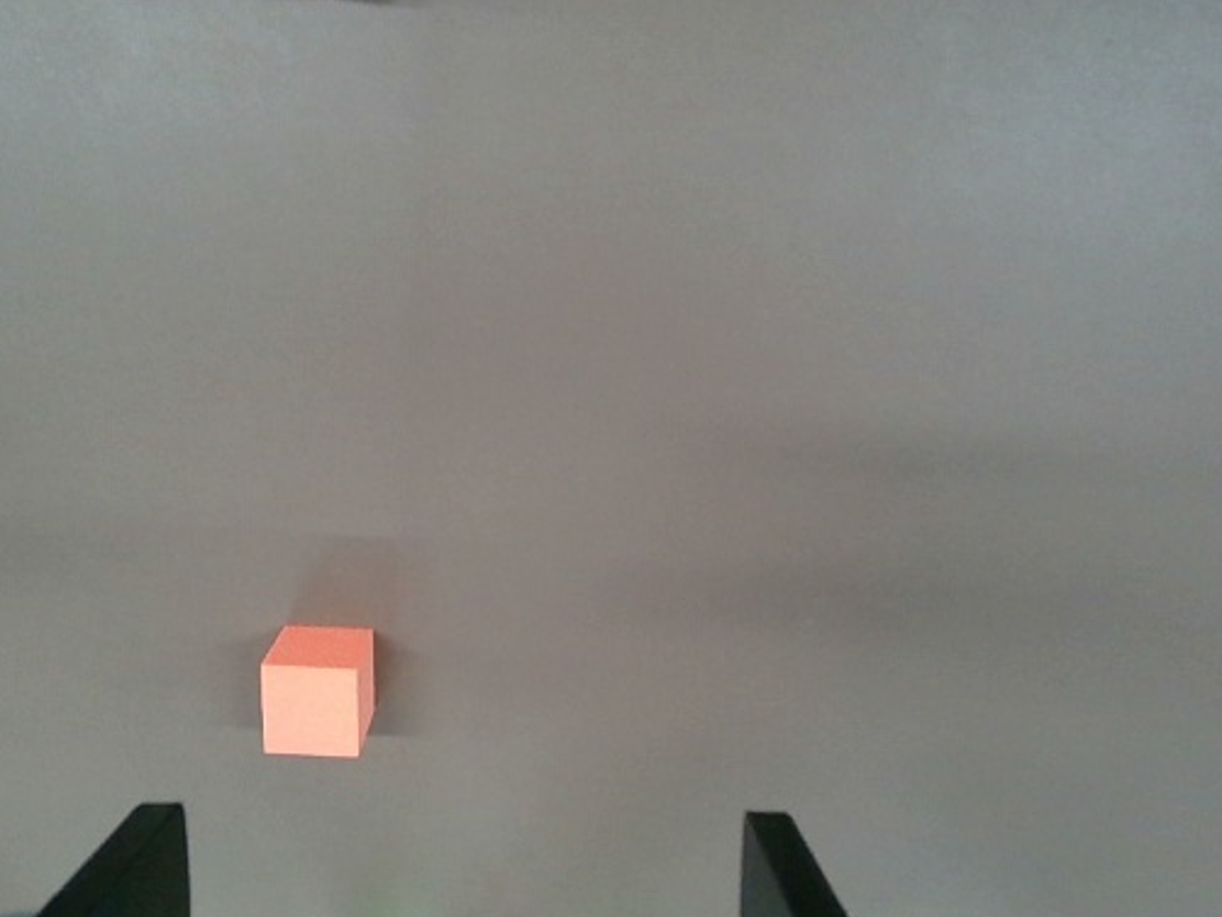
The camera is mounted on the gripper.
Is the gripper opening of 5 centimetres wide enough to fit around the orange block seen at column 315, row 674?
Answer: nope
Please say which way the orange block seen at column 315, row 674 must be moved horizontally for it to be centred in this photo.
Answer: right
